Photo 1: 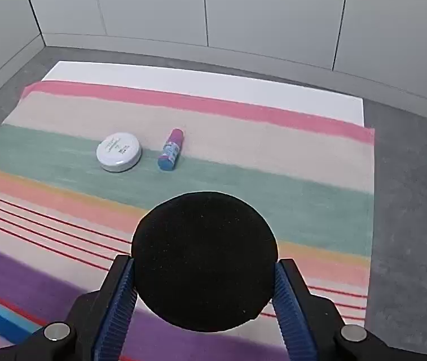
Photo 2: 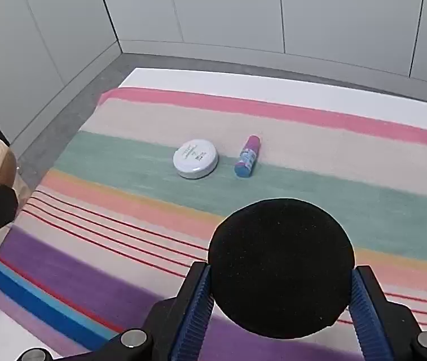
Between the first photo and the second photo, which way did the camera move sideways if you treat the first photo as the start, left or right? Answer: Left
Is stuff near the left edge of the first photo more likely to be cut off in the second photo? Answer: No
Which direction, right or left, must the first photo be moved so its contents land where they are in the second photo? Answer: Right
